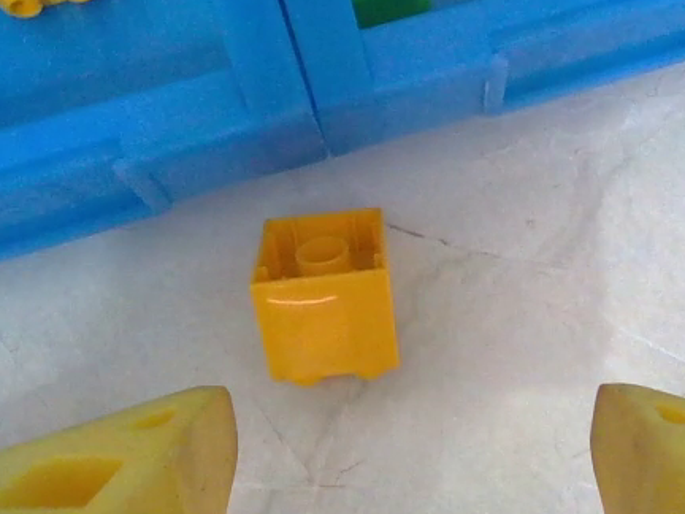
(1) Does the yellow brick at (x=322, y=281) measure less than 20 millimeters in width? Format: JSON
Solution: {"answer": false}
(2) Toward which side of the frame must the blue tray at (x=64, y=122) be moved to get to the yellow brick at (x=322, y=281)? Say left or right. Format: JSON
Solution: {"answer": "right"}
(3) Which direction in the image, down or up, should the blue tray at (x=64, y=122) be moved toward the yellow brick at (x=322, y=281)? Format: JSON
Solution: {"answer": "down"}
